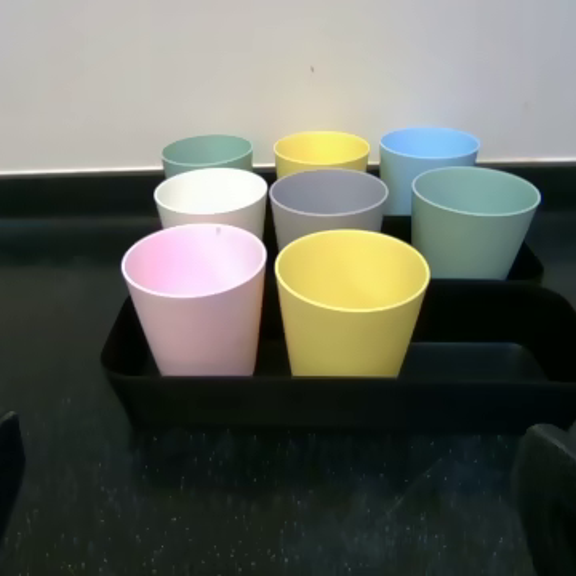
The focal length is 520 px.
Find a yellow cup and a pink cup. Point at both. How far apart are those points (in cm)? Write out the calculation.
Yellow cup: pixel (354, 274), depth: about 29.7 cm
Pink cup: pixel (194, 266), depth: about 30.6 cm
Gap across the image: about 9.2 cm
Depth gap = 30.6 - 29.7 = 0.9 cm
Straight-line distance = sqrt(gap across the image^2 + depth gap^2) = sqrt(9.2^2 + 0.9^2) = 9.2 cm
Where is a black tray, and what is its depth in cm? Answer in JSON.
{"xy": [528, 365], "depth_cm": 31.6}
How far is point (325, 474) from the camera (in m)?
0.263
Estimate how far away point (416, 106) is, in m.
0.453
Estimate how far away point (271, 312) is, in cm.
34.2
